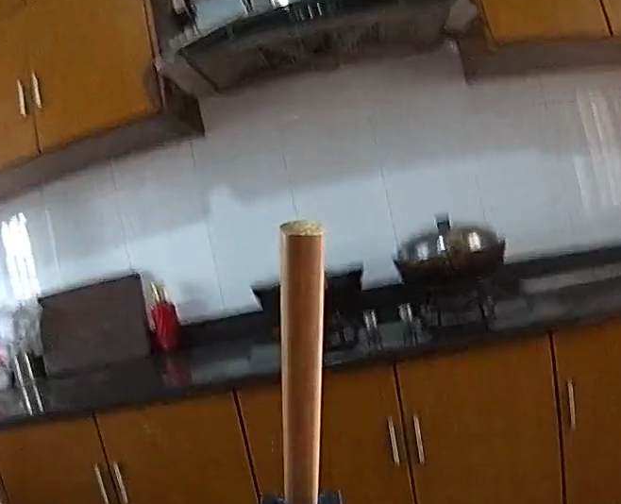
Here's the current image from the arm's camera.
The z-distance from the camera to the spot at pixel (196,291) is 190.3 cm.
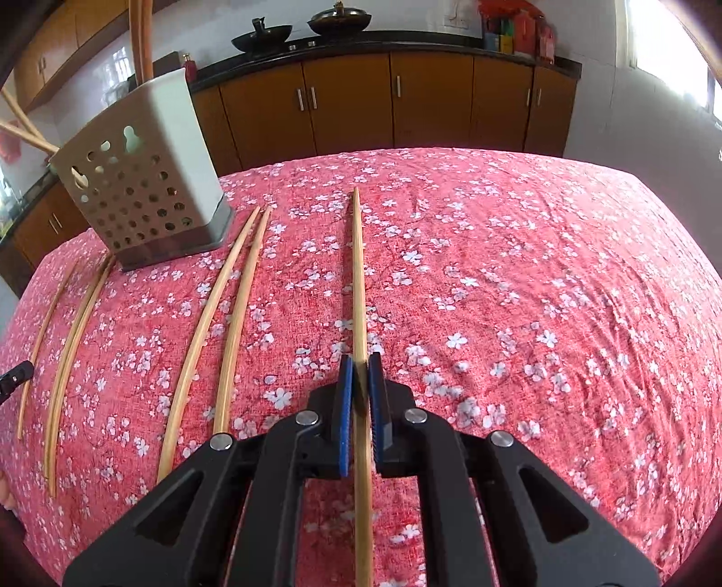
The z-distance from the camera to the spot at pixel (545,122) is 110.7 cm.
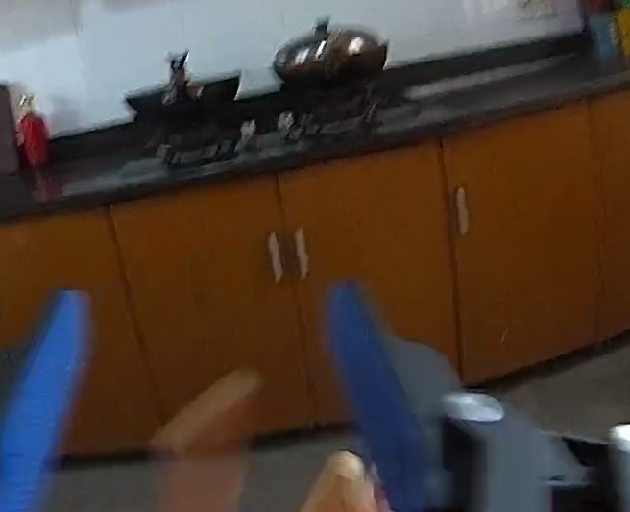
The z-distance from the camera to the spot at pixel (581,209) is 138.1 cm.
